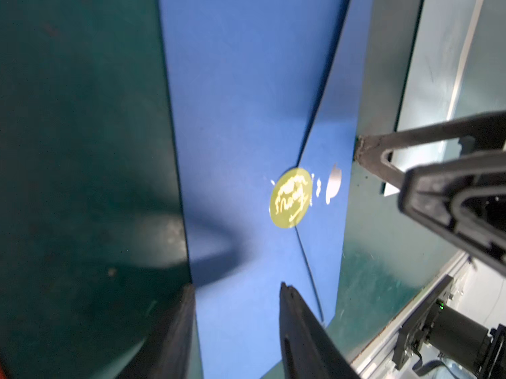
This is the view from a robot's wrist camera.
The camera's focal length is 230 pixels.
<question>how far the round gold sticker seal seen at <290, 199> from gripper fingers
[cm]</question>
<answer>around 5.0 cm</answer>
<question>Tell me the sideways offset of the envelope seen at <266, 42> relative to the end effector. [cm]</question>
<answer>right by 1.0 cm</answer>
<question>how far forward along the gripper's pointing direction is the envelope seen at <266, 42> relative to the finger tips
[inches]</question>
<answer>around 1.5 in</answer>
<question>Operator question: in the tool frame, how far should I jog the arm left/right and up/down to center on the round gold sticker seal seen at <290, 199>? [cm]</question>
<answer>right by 2.7 cm; up by 2.3 cm</answer>
